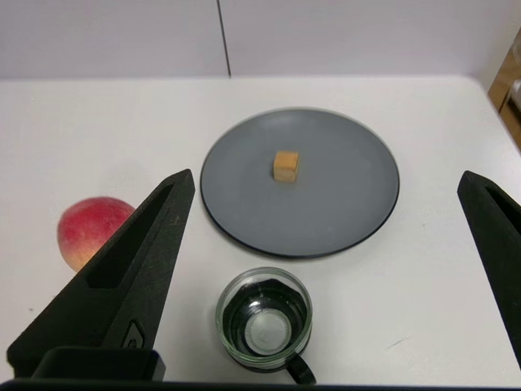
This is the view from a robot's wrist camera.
Am I right that the gray plate is wider than 20 in? Write 1 for yes and 0 for no.
Answer:
0
What's the z-distance of the tan-brown cube from the camera?
Answer:
Maybe 16.1 in.
